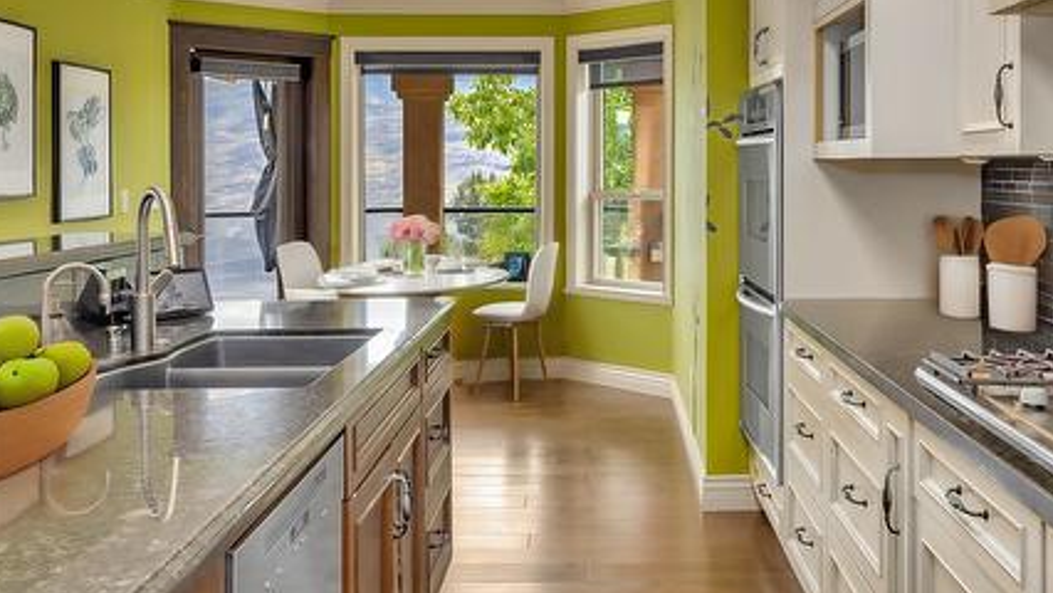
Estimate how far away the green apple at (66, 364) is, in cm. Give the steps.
Edge pixels: (55, 386), (93, 366)
Actual size across the view ≈ 6.2 cm
Apparent size = √((93 - 55)² + (386 - 366)²) = 43 px
Focal length ≈ 990 px
Depth = focal length × actual size / apparent size = 990 × 6.2 / 43 = 142.7 cm
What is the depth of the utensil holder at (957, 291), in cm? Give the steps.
Edge pixels: (959, 254), (959, 319)
Actual size across the view ≈ 18.9 cm
Apparent size = 319 - 254 = 65 px
Depth = focal length × actual size / apparent size = 990 × 18.9 / 65 = 287.9 cm
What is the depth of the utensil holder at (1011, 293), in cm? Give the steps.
Edge pixels: (1011, 264), (1011, 332)
Actual size across the view ≈ 17.9 cm
Apparent size = 332 - 264 = 68 px
Depth = focal length × actual size / apparent size = 990 × 17.9 / 68 = 260.6 cm
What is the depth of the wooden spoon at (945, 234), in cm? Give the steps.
Edge pixels: (943, 214), (946, 254)
Actual size across the view ≈ 12.6 cm
Apparent size = √((946 - 943)² + (254 - 214)²) = 40 px
Depth = focal length × actual size / apparent size = 990 × 12.6 / 40 = 311.9 cm
